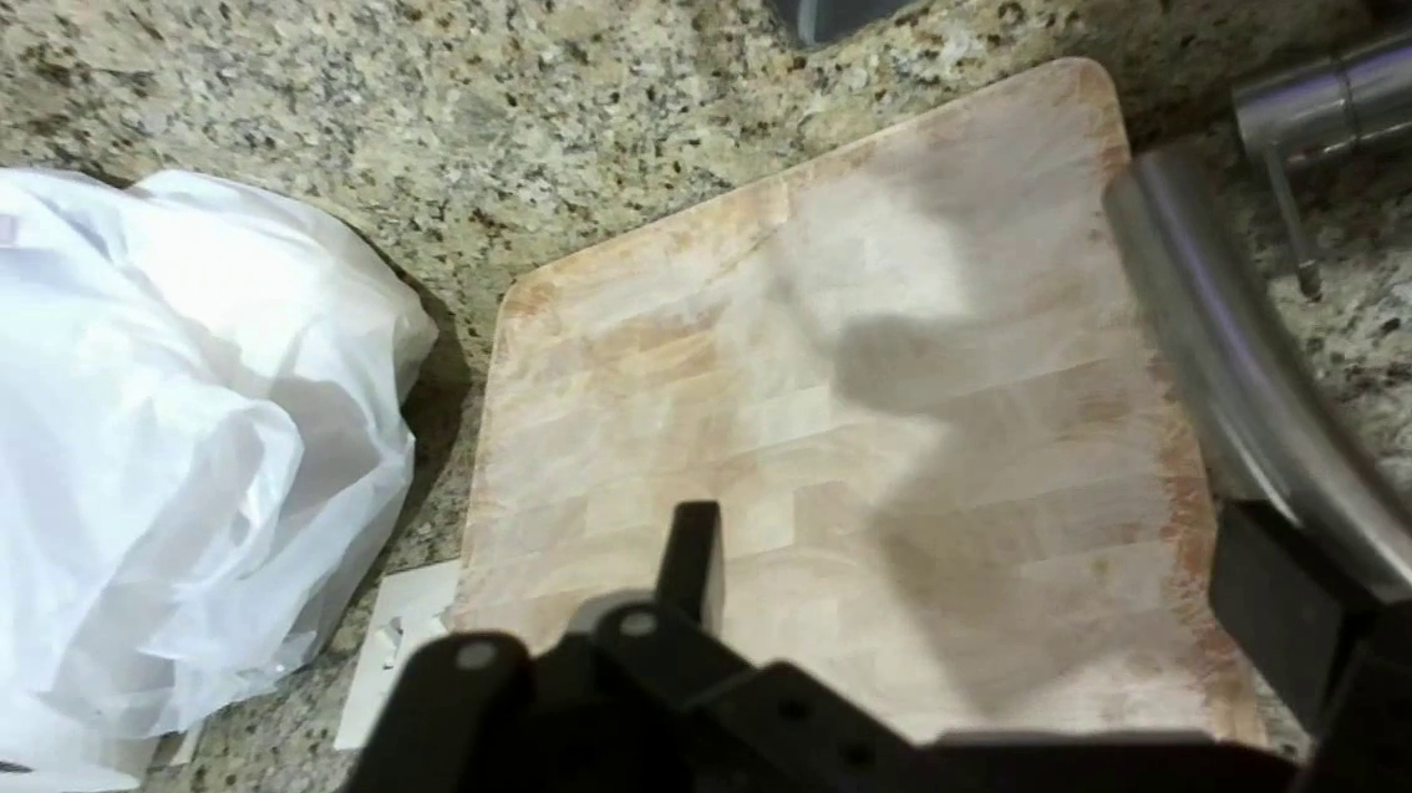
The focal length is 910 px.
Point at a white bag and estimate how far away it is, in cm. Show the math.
Location: (218, 334)
Edge pixels: (217, 179), (217, 708)
Apparent size = 708 − 179 = 529 px
Actual size ≈ 30.9 cm
Distance = focal length × actual size / apparent size = 910 × 30.9 / 529 = 53.2 cm
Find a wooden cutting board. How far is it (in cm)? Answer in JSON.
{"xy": [843, 356], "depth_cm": 42.1}
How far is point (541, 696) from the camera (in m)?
0.11
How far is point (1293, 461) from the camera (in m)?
0.15
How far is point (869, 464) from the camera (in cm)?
39.0
